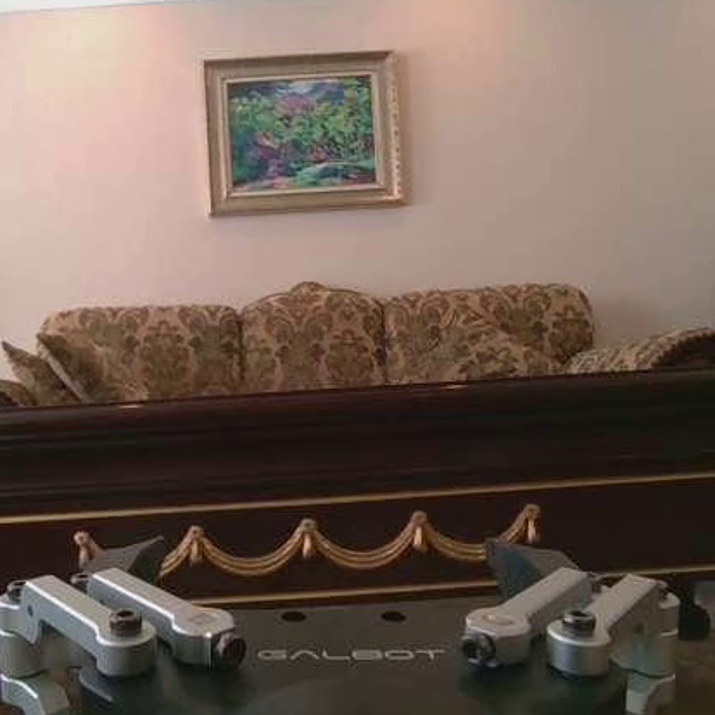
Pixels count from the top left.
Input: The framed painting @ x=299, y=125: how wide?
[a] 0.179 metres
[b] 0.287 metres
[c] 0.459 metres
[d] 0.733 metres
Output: [d] 0.733 metres
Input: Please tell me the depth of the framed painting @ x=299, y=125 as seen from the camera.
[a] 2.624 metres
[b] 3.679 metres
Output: [a] 2.624 metres
